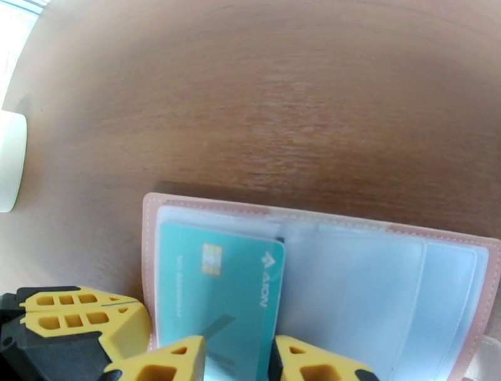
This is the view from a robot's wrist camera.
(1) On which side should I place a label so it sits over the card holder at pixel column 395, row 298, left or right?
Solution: Right
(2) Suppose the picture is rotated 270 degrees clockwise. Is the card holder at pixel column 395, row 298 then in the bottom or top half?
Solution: Top
